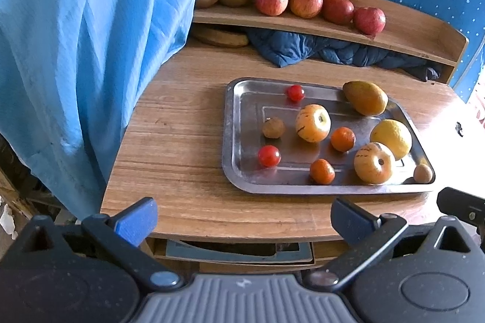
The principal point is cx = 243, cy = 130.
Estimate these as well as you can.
### If the camera's axes are x right, y down, z forward, what are the coordinates of the big lemon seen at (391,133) relative to the camera, in millimeters?
(185, -1, 304)

